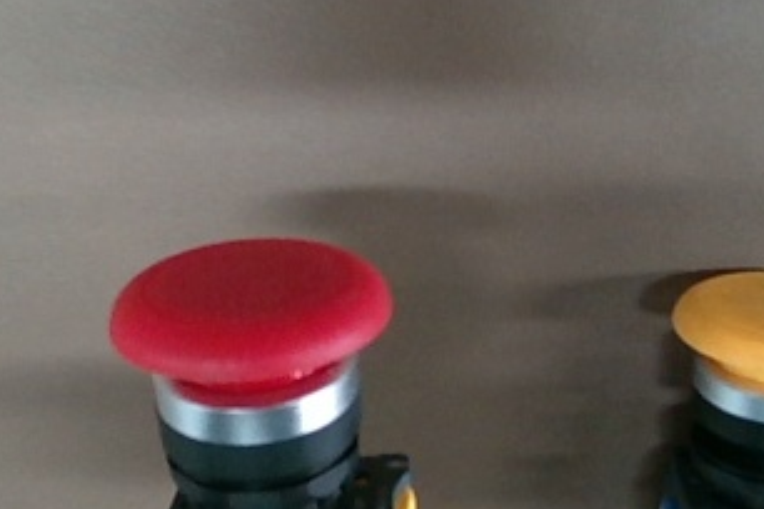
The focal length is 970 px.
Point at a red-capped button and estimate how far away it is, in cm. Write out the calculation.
Location: (250, 318)
Edges: (115, 345), (387, 291)
Size in the image = sqrt((387 - 115)^2 + (345 - 291)^2) = 277 px
Real size ≈ 3.8 cm
Depth = focal length * real size / size in the image = 970 * 3.8 / 277 = 13.3 cm
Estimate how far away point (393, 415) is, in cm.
21.5
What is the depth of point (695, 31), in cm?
18.3
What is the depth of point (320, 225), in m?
0.203
